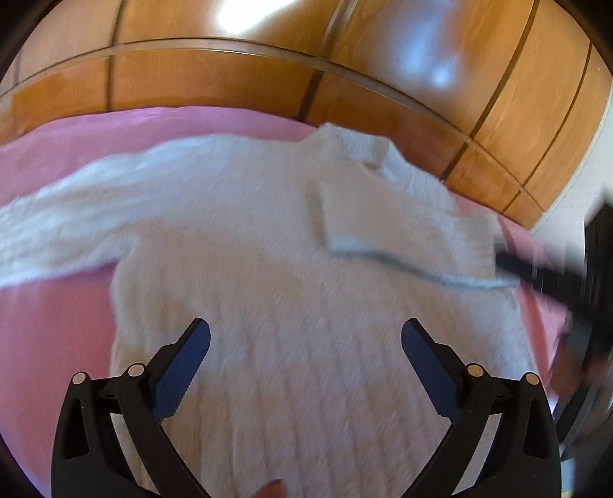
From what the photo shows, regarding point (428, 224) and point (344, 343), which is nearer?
point (344, 343)

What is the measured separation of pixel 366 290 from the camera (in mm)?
193

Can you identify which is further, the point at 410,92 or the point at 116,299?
the point at 410,92

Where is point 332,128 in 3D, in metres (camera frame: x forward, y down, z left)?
(0.308, -0.192, -0.036)

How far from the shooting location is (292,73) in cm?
32.7

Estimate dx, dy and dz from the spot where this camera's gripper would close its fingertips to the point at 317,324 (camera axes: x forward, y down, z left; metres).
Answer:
(0.033, 0.011, -0.007)

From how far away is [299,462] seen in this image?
10.1cm

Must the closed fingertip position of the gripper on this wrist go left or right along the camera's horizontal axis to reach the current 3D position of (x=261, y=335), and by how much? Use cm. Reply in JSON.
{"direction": "left", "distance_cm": 3.0}

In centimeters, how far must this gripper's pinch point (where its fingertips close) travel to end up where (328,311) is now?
4.5

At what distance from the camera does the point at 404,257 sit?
0.737 ft

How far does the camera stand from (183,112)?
288 mm

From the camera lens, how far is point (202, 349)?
0.098 metres

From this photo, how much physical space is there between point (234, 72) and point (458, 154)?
0.556m

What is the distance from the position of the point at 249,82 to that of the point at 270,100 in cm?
5.6

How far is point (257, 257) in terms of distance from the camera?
0.180 m

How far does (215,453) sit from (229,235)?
155 mm

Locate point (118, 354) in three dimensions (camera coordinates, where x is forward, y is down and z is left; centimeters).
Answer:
(10.1, 5.8, 11.4)

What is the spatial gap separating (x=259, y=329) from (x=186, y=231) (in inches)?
3.74

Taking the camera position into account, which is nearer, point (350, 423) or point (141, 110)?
point (350, 423)

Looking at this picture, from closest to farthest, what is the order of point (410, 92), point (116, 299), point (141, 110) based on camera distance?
point (116, 299) → point (141, 110) → point (410, 92)

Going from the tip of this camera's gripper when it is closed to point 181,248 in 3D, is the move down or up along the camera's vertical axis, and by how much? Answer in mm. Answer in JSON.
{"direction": "up", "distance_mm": 43}

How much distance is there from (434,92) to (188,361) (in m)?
0.581

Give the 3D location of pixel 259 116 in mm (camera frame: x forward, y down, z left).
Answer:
(338, -238, 80)

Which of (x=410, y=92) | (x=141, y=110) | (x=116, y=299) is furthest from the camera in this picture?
(x=410, y=92)

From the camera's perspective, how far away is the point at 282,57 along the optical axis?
299mm

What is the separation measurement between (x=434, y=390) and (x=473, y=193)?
2.470ft

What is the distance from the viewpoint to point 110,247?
0.131m
